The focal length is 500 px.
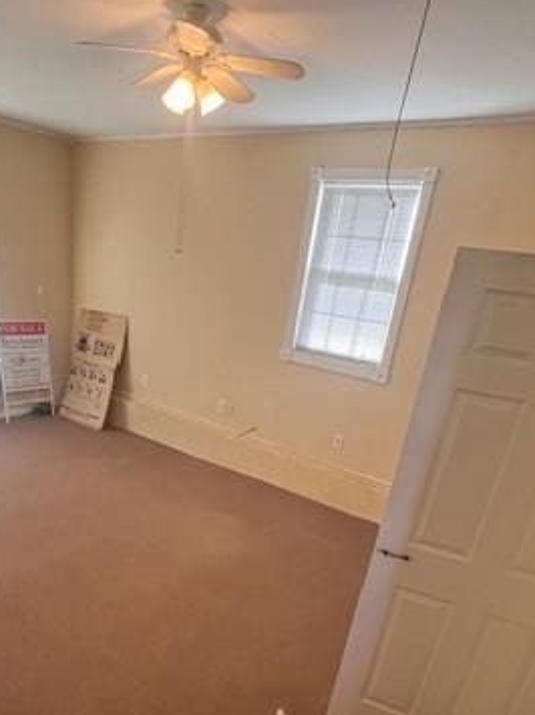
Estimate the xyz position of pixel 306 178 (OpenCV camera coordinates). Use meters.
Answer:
(0.26, -1.32, 4.51)

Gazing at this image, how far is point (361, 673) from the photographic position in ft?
6.47

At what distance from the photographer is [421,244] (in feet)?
13.3

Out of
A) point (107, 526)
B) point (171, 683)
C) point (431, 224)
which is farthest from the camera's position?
point (431, 224)

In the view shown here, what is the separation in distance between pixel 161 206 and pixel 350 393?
2.60 meters

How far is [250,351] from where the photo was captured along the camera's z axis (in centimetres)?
480

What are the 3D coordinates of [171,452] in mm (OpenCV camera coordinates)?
(-1009, 1018, 5091)

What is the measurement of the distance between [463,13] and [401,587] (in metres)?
2.31

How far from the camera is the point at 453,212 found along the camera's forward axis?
13.0ft

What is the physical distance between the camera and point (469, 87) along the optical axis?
3326mm

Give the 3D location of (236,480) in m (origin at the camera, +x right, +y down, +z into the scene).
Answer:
(-0.30, 1.19, 4.62)

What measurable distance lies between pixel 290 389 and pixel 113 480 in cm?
177

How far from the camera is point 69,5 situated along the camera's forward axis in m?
2.64

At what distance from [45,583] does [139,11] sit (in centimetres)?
297

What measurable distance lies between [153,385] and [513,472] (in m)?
4.15

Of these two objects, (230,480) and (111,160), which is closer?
(230,480)

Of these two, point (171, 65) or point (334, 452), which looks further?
point (334, 452)

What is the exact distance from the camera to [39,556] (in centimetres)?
289

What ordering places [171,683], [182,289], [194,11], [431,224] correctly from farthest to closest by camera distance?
1. [182,289]
2. [431,224]
3. [194,11]
4. [171,683]

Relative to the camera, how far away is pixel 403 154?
4136mm

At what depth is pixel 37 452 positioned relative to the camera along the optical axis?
4.56m

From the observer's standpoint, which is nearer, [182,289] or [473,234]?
[473,234]

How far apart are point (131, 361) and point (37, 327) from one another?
117cm
